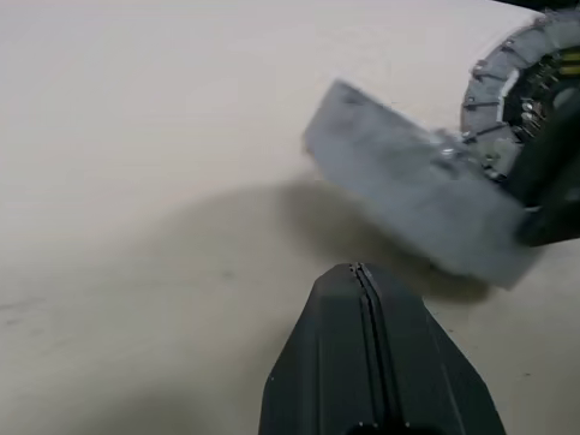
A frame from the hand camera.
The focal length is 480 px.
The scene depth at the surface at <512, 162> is 15.1 centimetres.
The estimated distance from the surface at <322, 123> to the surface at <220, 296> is 6.9 centimetres.
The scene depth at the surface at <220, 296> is 15.6 centimetres.
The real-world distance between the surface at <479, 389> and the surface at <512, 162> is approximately 10.9 centimetres.
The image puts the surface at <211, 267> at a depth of 16.7 centimetres.
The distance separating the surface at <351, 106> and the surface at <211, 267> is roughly 7.3 centimetres.
